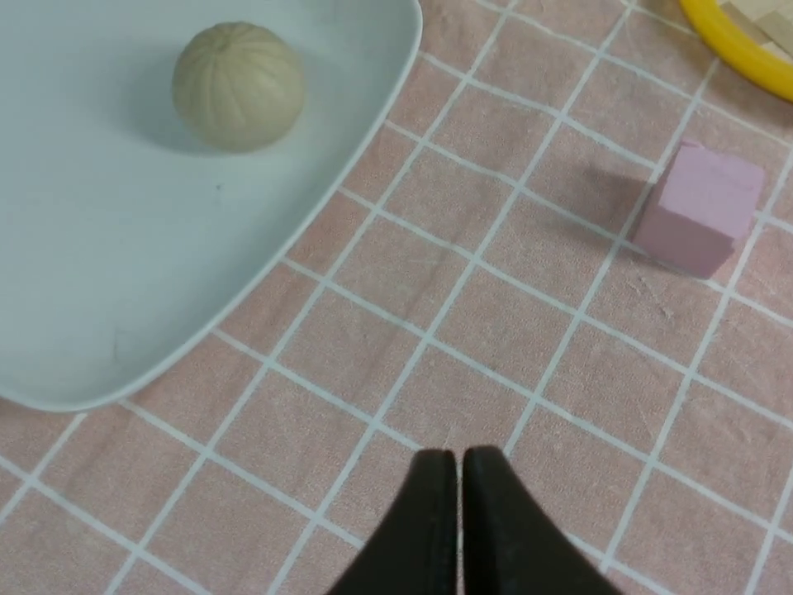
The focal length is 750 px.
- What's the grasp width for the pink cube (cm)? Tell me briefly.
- The breadth of the pink cube is about 3.8 cm.
